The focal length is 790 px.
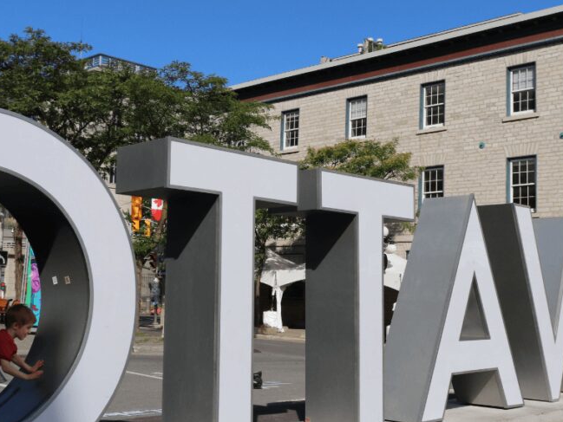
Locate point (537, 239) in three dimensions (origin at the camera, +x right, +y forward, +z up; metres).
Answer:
(3.68, 11.64, -0.41)

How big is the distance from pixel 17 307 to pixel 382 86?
2567 centimetres

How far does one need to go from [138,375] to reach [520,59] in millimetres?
18169

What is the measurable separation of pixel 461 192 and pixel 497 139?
2.11 meters

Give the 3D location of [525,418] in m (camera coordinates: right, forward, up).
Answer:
(2.80, 9.31, -2.39)

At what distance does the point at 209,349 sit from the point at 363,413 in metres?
2.03

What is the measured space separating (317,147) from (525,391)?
21.9 m

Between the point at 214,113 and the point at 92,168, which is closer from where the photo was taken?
the point at 92,168

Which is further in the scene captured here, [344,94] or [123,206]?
[123,206]

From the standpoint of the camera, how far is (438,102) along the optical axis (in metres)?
28.8

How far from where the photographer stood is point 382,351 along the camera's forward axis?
317 inches

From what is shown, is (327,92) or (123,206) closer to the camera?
(327,92)

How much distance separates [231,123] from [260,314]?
978 cm

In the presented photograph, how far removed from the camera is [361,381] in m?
7.72

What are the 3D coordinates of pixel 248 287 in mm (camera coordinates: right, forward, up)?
(-284, 6806, -655)

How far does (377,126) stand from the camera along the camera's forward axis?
99.1 feet

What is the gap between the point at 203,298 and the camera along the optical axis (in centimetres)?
661

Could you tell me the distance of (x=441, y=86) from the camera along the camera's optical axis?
28.7 meters

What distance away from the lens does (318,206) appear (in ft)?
24.8

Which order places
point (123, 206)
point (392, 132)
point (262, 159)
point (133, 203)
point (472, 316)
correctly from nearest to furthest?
point (262, 159)
point (472, 316)
point (133, 203)
point (392, 132)
point (123, 206)

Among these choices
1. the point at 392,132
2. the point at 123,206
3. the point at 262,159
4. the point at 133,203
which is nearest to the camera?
the point at 262,159

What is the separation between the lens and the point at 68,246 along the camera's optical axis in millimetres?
5918

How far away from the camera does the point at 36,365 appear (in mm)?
5982
